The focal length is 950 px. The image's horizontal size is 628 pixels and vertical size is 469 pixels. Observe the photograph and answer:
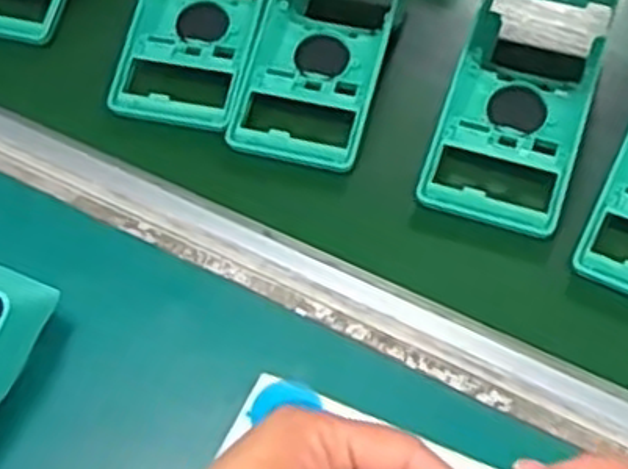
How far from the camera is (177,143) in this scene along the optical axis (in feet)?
1.94

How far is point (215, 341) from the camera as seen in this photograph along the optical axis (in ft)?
1.62

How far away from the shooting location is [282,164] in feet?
1.89

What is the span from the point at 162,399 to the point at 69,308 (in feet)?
0.24

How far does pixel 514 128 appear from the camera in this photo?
1.844 ft

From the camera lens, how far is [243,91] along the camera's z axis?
587mm

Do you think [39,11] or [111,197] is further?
[39,11]

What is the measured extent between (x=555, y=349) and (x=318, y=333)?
129 millimetres

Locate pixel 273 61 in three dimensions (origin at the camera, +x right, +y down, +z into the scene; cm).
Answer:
(-2.6, -11.0, 60.0)

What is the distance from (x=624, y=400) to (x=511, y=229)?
0.11 m

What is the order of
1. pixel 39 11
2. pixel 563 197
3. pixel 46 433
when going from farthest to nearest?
pixel 39 11
pixel 563 197
pixel 46 433

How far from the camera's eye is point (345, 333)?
49.6cm

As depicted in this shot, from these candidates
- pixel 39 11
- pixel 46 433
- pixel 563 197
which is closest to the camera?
pixel 46 433

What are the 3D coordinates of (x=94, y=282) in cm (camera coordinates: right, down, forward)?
(-11.8, 2.6, 51.3)

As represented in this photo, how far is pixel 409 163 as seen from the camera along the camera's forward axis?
1.832 feet

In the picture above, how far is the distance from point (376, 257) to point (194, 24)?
0.672 feet

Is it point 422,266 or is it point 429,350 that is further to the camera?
point 422,266

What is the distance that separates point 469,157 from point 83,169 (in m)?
0.23

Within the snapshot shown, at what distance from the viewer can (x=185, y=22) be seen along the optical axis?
2.051 feet

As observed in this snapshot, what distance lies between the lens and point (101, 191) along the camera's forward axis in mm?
559

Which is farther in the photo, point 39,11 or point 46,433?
point 39,11

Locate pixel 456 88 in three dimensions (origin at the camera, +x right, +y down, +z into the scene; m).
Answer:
(0.086, -0.088, 0.569)

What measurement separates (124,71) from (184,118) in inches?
2.11
